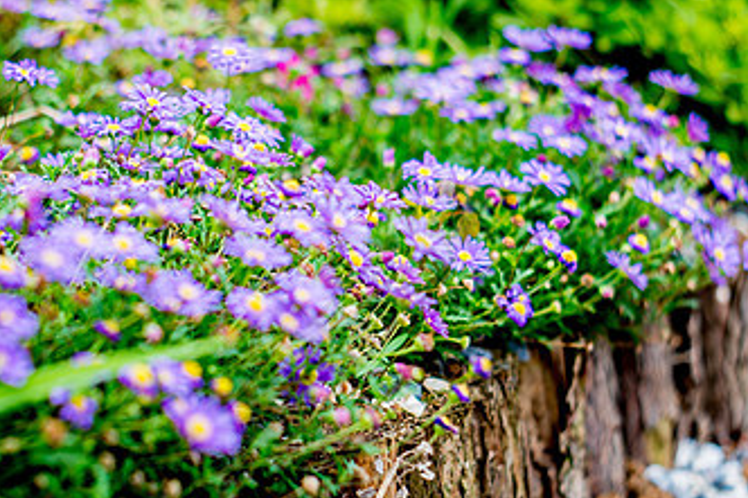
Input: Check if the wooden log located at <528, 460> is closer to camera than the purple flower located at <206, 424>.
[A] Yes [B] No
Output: B
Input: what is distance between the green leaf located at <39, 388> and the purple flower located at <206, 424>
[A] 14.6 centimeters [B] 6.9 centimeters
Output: B
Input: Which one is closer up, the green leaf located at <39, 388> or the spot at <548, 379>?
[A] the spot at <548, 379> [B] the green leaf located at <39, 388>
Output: B
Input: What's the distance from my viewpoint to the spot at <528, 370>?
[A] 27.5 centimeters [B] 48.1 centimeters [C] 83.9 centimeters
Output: C
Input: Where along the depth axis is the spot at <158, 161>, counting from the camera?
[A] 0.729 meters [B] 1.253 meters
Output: A
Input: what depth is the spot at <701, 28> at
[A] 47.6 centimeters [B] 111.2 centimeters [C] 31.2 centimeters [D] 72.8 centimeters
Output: B
